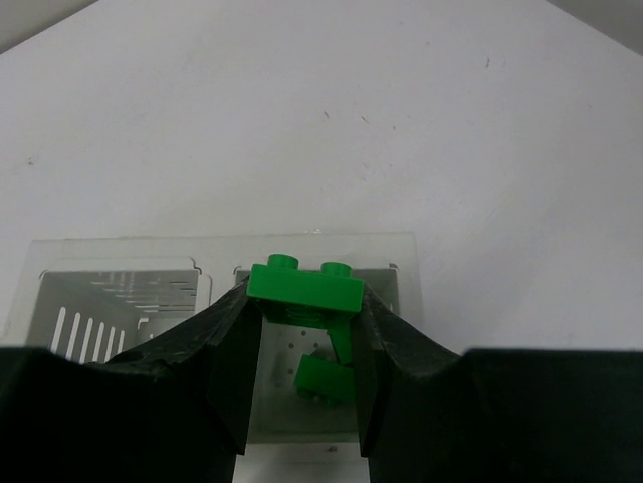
Is the green brick near (303, 285) at a smaller or larger distance from the camera than the white container near (402, 292)? Say closer or farther. -> closer
Seen in this image, does the gripper lie right or left of the white container near (402, 292)? -> left
Using the white container near (402, 292) as the anchor, say whether the green brick near (303, 285) is right or left of it in the image. -> left
